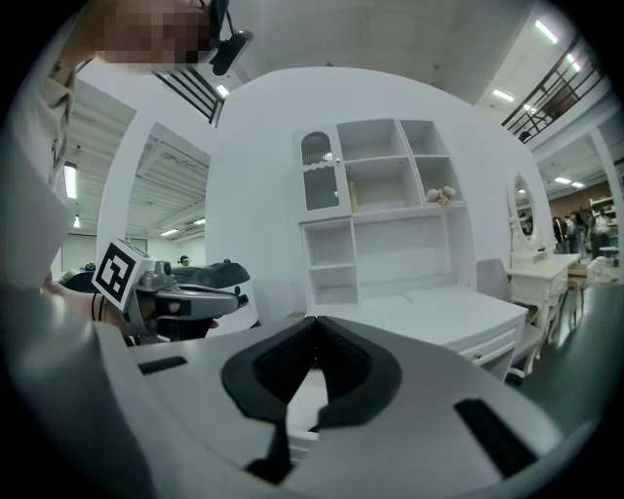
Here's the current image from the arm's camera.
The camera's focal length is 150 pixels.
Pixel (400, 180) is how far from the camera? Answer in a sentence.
The depth of pixel (400, 180) is 775 millimeters.
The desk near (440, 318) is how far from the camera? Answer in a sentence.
The depth of the desk near (440, 318) is 440 millimeters.
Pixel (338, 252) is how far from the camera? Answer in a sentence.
The depth of pixel (338, 252) is 880 millimeters.
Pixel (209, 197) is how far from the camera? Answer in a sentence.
The depth of pixel (209, 197) is 1208 millimeters.
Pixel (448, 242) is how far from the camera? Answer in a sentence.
The depth of pixel (448, 242) is 733 millimeters.
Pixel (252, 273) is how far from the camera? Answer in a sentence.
The depth of pixel (252, 273) is 1046 millimeters.
